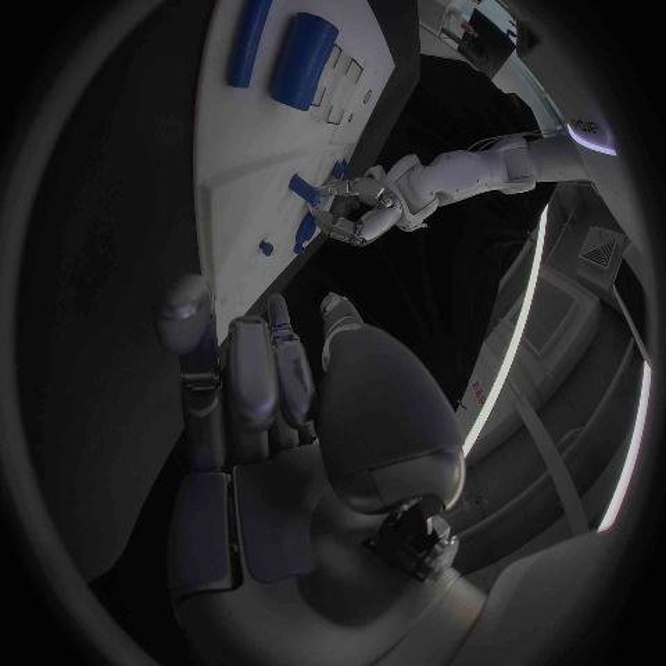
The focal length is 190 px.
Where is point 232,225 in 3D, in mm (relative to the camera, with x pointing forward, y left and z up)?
(133, 78, 71)

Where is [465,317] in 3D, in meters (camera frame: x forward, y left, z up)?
(0.908, -0.799, 0.074)

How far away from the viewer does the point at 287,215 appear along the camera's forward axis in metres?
0.236

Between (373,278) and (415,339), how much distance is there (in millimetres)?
339

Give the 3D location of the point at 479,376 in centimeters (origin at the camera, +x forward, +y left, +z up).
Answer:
(209.6, -214.4, -49.6)

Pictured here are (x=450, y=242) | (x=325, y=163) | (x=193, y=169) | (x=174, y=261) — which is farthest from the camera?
(x=450, y=242)

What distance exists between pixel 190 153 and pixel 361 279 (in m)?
0.817

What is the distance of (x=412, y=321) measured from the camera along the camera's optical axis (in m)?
0.893

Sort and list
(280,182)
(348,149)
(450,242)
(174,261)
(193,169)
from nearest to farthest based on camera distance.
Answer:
1. (193,169)
2. (174,261)
3. (280,182)
4. (348,149)
5. (450,242)

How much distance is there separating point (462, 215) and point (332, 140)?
0.972 meters

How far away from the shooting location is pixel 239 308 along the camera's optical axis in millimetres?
252

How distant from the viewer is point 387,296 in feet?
2.831

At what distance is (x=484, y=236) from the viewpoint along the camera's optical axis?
2.726 feet

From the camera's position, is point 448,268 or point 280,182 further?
point 448,268

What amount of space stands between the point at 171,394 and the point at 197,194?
0.187m

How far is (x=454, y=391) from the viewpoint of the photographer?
3.325ft

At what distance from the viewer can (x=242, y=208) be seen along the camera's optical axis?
0.134m

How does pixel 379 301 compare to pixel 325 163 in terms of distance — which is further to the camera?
pixel 379 301

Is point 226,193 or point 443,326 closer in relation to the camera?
point 226,193

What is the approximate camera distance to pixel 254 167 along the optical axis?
0.123 metres

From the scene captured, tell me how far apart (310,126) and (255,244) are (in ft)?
0.401

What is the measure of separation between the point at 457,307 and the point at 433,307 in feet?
0.553

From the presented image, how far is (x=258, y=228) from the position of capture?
0.593 feet
